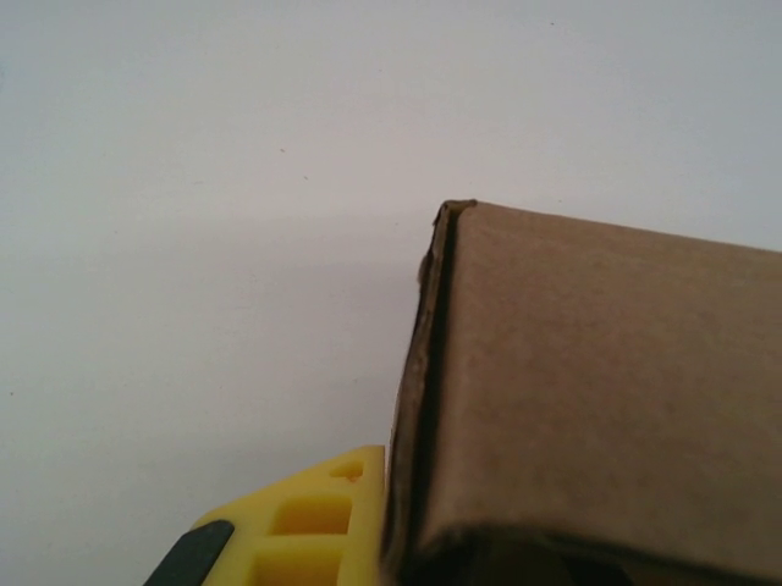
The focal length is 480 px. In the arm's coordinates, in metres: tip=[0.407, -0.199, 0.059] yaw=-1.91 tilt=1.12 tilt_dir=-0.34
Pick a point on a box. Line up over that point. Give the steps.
Box: at (550, 488)
Where the gripper would land: (395, 525)
Gap right in the picture ≈ 0.022 m
Gap up in the picture ≈ -0.009 m, ignoring height (the point only appears above the landing spot because of the viewpoint)
Picture right, in the arm's axes = (cos(yaw), sin(yaw)) = (cos(-1.91), sin(-1.91)) = (-0.333, -0.943)
Picture up, in the arm's axes = (-sin(yaw), cos(yaw)) = (0.943, -0.333)
Move = gap right * picture right + gap up * picture up = 0.022 * (-0.333, -0.943) + (-0.009) * (0.943, -0.333) = (-0.016, -0.018) m
Goal = tip + move = (0.407, -0.199) + (-0.016, -0.018) = (0.391, -0.217) m
Distance to move = sqrt((-0.016)^2 + (-0.018)^2) = 0.024 m
Lined up before the move (within 0.02 m)? 0.024 >= 0.02, so no
